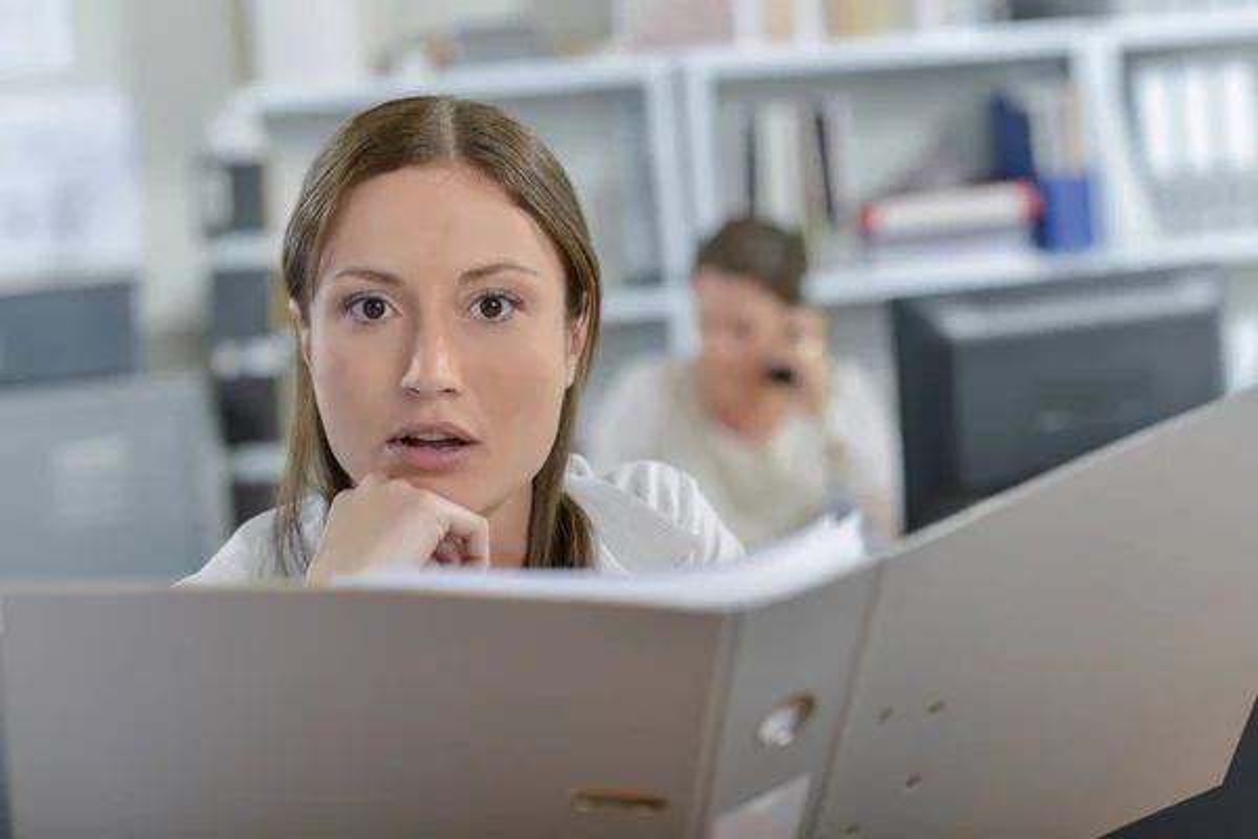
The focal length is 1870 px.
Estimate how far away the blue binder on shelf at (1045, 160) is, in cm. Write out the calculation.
Edges: (1024, 85), (1057, 251)
Real size ~ 35.3 cm
Size in the image = sqrt((1057 - 1024)**2 + (251 - 85)**2) = 169 px
Depth = focal length * real size / size in the image = 1870 * 35.3 / 169 = 390.6 cm
